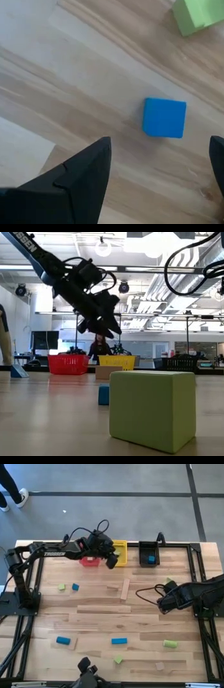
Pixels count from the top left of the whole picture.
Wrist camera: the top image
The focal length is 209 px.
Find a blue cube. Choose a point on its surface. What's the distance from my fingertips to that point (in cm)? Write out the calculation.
Where the fingertips would meet: pixel (162, 145), depth ≈ 10.9 cm
Blue cube: pixel (165, 118), depth ≈ 17.0 cm
Ahead = object depth - fingertip depth = 17.0 - 10.9 = 6.1 cm
Right of the fingertips ≈ 0.8 cm
Down from the fingertips ≈ -1.1 cm
Distance = √(ahead² + right² + down²) = √(6.1² + 0.8² + (-1.1)²) = 6.2 cm
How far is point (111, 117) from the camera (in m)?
0.191
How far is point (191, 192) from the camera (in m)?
0.210
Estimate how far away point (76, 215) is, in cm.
6.4
